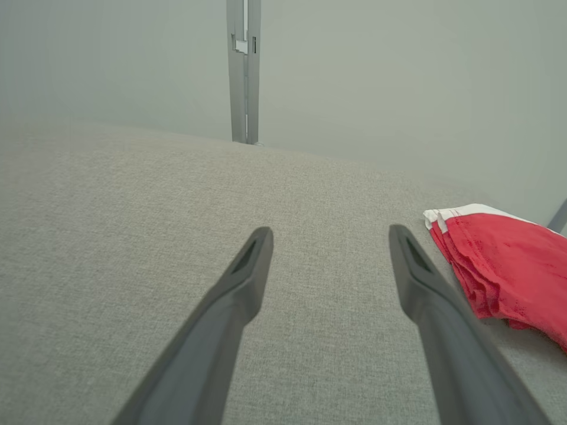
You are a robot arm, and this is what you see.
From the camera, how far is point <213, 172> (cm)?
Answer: 39.2 cm
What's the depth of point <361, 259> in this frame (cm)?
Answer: 27.9 cm
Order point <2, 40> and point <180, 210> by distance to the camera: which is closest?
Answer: Point <180, 210>
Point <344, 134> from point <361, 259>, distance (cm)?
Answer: 57.8 cm
